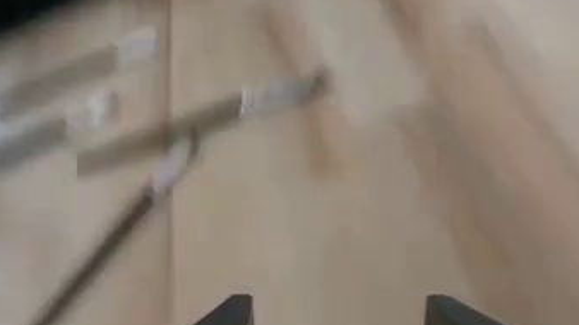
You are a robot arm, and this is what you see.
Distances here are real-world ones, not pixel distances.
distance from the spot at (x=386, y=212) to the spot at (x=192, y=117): 147 millimeters
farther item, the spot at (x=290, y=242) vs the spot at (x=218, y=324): the spot at (x=290, y=242)
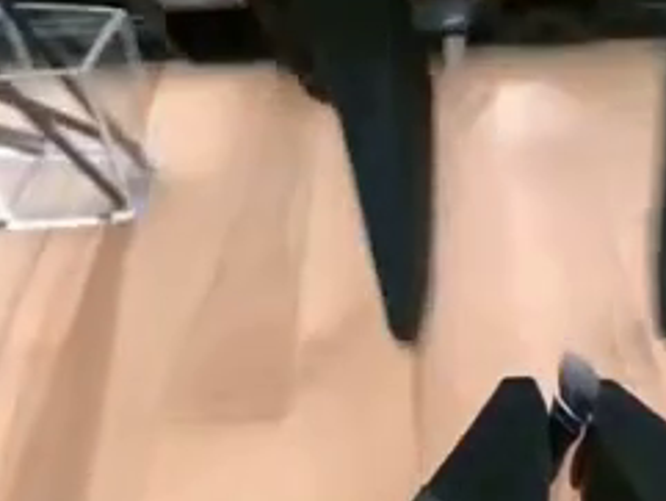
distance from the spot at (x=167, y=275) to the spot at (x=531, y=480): 337 millimeters
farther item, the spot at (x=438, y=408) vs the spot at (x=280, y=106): the spot at (x=280, y=106)
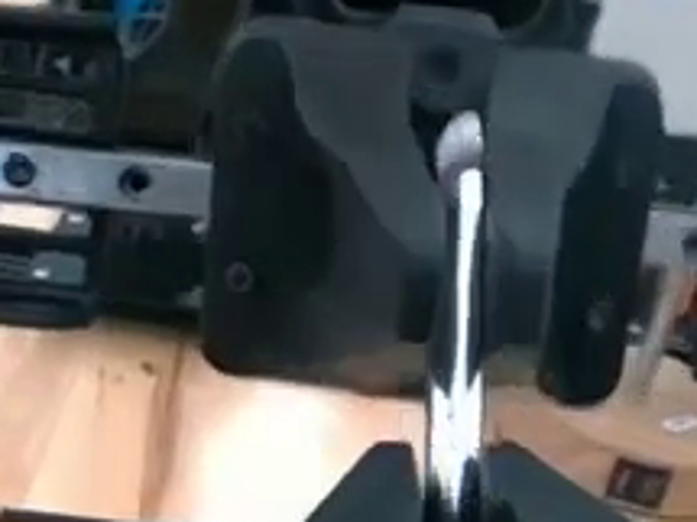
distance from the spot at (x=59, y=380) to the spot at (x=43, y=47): 365 millimeters
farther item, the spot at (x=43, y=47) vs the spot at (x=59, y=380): the spot at (x=59, y=380)
